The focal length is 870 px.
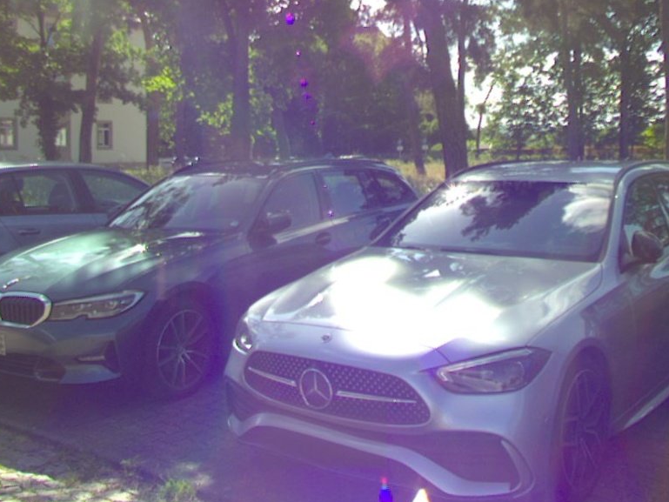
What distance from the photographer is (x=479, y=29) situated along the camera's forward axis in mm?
14540

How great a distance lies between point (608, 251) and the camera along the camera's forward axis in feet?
14.9

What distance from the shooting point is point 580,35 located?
4708 cm

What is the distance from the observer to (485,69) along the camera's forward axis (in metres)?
14.8

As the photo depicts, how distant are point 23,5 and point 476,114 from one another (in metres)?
31.7

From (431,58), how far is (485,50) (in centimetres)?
139

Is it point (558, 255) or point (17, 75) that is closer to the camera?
point (558, 255)

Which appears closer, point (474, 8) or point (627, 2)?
point (474, 8)

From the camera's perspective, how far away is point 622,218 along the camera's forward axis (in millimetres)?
4787

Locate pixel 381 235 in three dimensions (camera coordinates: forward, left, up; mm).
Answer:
(5555, -298, 102)

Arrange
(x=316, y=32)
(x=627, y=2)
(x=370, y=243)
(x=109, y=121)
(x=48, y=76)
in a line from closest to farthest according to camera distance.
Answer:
(x=370, y=243)
(x=316, y=32)
(x=48, y=76)
(x=627, y=2)
(x=109, y=121)

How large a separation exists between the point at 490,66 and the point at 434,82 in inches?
70.4

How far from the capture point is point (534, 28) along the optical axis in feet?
44.1

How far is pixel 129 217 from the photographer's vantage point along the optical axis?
7.13 m

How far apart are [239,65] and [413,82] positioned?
13.9 m

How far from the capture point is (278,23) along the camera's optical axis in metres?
24.7

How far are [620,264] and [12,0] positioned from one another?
31.4m

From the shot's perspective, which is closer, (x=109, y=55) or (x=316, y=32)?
(x=316, y=32)

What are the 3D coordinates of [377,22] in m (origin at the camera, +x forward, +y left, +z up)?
(11.20, -0.58, 2.93)

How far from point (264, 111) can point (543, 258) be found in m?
25.3

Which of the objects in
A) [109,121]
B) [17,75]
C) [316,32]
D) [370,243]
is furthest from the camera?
[109,121]

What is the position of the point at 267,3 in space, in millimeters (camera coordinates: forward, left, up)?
(10815, 848, 3074)

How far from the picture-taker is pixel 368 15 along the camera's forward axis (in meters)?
11.3
